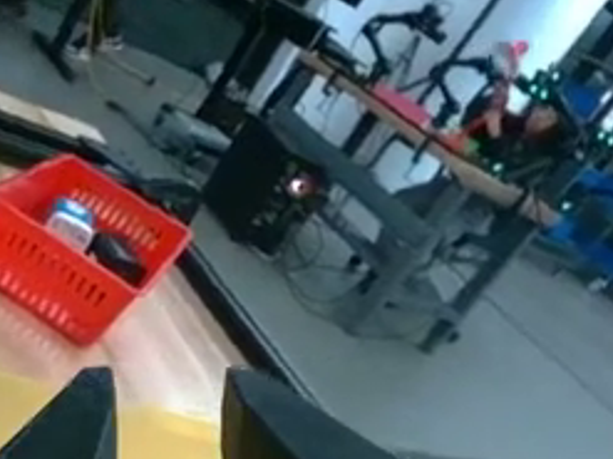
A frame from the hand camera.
Prompt: Along the viewing direction, how far away is pixel 477,33 (m)? Tell me briefly.
Response: Depth: 4.68 metres.

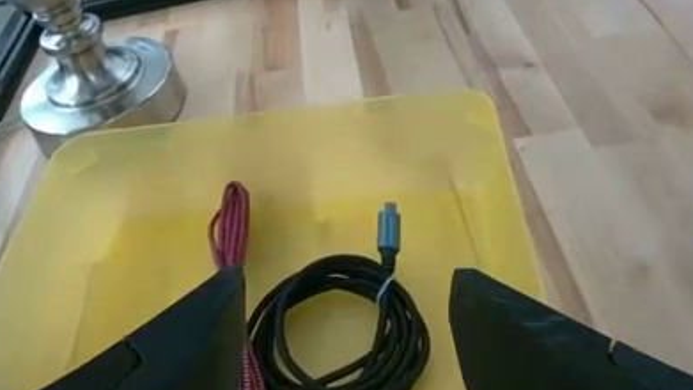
Prompt: Along the viewing direction, how far away is pixel 18,243 (m)? Tell me briefly.
Response: Depth: 0.31 metres.

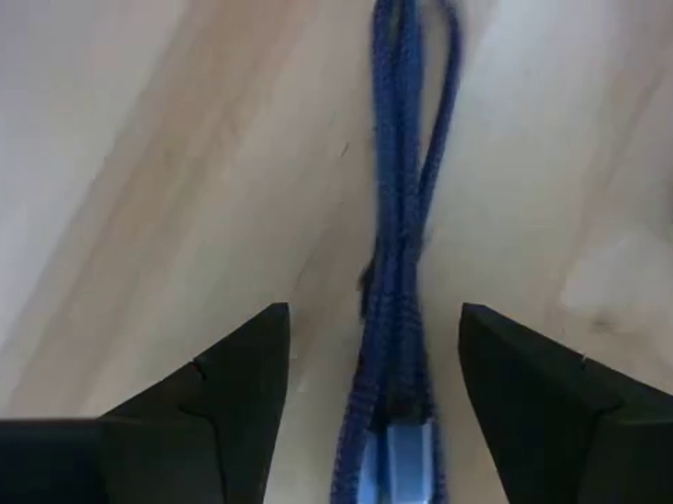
Prompt: Along the viewing direction, how far away is pixel 576,132 (m)? Tell me briefly.
Response: Depth: 0.12 metres.

